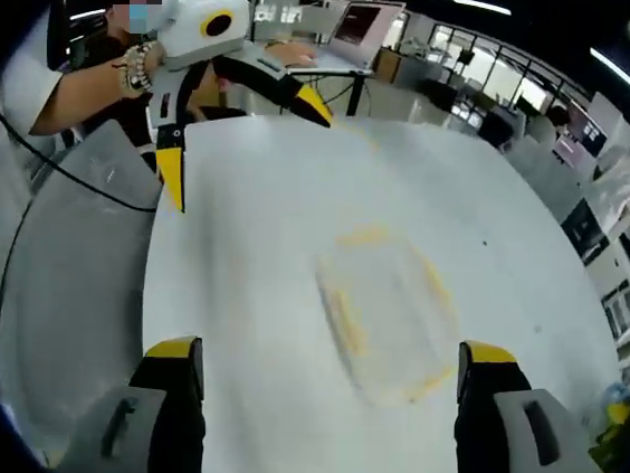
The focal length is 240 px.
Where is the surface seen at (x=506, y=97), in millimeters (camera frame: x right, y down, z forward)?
(3447, -2582, 2675)

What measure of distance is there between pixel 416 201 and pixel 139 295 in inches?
19.81

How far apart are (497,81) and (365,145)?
481.9cm

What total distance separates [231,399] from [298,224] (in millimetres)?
254

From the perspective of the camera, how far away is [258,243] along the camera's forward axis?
0.320 m

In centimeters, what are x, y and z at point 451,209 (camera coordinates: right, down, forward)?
(28.5, -5.7, 43.4)

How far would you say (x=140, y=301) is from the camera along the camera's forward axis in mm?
264

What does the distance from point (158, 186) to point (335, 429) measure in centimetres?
46.5

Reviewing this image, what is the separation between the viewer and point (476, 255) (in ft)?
1.192

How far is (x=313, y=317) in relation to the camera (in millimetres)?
266

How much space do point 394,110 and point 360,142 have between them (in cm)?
301.1

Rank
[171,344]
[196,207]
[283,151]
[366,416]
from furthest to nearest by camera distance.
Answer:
[283,151] → [196,207] → [366,416] → [171,344]

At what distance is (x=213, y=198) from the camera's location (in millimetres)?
362

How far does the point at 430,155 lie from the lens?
1.875ft

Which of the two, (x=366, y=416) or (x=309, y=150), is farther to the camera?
(x=309, y=150)

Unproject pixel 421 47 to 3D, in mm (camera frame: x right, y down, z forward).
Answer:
(2277, -4209, 3577)

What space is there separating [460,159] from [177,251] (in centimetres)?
76.7

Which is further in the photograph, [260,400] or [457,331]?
[457,331]

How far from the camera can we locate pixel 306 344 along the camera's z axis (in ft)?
0.800

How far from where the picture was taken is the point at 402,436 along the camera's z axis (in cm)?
17.9

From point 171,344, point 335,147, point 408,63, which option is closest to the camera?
point 171,344

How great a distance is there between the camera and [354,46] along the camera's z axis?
1.833 ft
